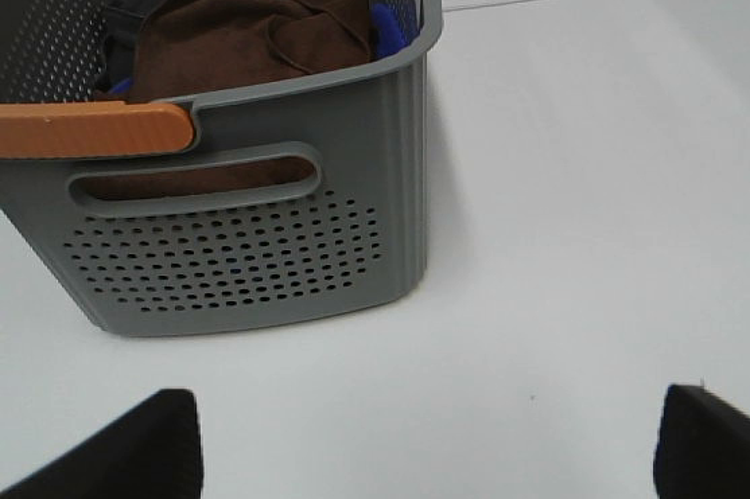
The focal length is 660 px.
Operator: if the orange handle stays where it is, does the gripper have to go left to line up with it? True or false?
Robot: true
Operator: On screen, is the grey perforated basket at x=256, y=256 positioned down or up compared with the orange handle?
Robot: down
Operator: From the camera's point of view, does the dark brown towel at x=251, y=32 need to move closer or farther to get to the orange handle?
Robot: closer
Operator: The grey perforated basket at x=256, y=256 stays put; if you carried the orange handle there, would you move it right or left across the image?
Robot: right
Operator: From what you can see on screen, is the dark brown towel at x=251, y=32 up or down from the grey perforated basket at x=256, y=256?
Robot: up
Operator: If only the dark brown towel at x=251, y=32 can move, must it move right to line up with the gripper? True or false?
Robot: true
